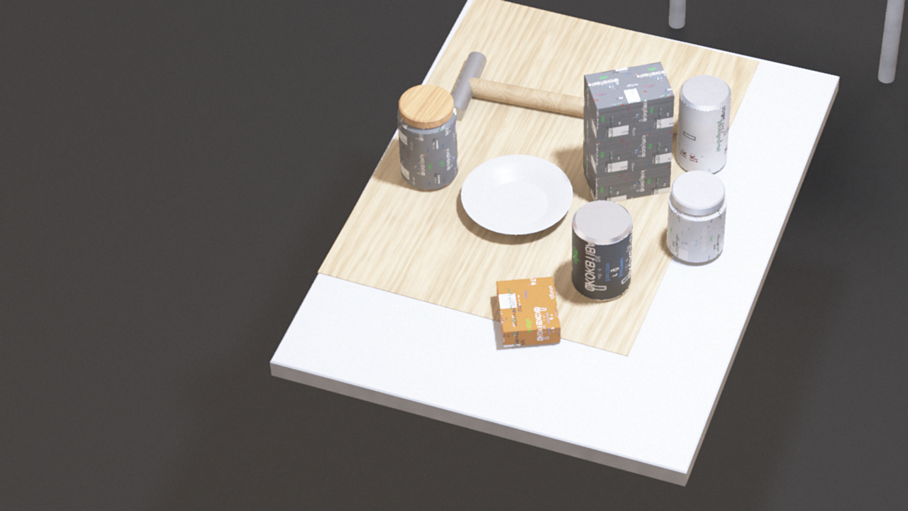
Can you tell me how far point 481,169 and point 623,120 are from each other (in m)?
0.222

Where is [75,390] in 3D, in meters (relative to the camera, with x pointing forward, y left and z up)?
(3.915, 0.584, -0.209)

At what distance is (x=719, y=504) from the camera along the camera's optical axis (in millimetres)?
3729

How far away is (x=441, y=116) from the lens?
10.509ft

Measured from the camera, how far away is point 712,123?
322.4 cm

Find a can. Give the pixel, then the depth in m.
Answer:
[703, 123], 3.224 m

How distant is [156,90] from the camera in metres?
4.372

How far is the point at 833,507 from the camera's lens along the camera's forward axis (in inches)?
146.39

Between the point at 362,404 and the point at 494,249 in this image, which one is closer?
the point at 494,249

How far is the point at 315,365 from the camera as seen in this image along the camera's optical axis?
3.094 meters

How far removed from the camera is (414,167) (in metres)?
3.259

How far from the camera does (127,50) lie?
14.581 ft

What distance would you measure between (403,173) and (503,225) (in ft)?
0.513

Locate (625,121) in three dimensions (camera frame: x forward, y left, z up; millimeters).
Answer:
(3164, -214, 168)

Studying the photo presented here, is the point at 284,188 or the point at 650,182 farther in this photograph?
the point at 284,188

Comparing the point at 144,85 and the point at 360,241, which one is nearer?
the point at 360,241

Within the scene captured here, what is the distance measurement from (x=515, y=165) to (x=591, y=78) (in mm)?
185

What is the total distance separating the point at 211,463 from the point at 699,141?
0.992 meters
